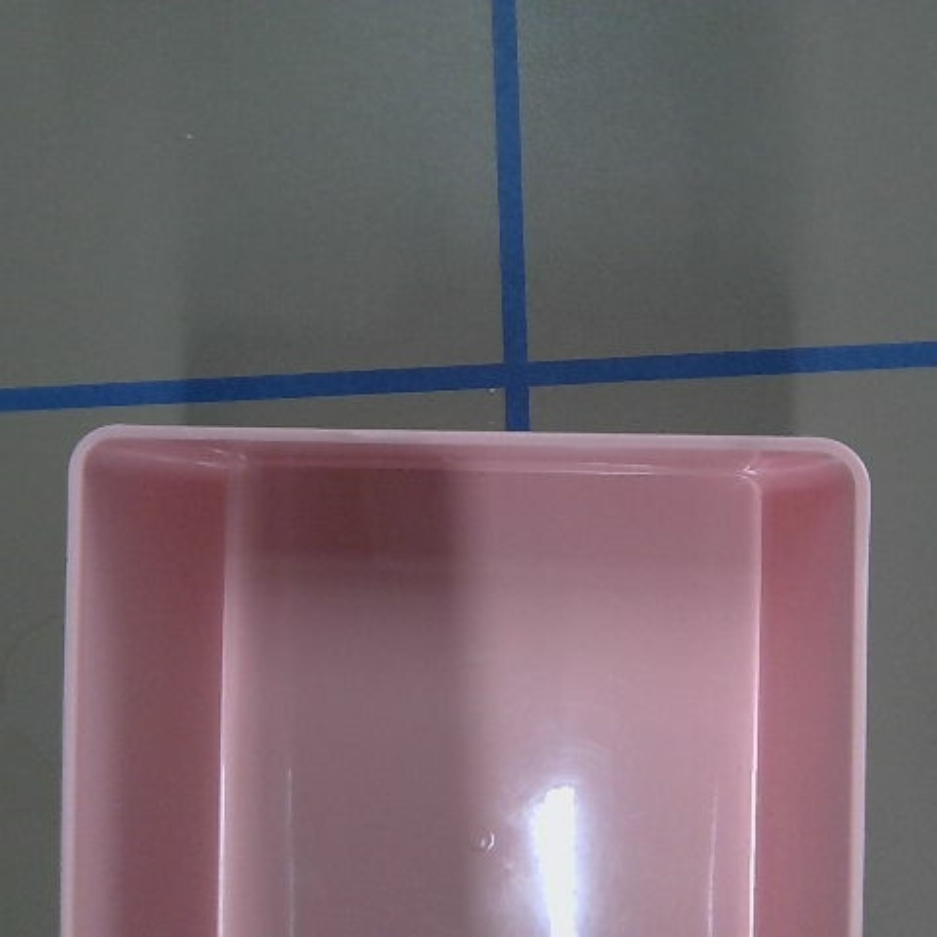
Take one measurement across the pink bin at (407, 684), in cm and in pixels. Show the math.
Physical size ≈ 24.7 cm
Opposite edges: (67, 681), (864, 693)
Size in the image = √((864 − 67)² + (693 − 681)²) = 797 px
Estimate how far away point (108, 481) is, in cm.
30.3
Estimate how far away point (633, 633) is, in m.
0.369
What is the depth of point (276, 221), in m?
0.386
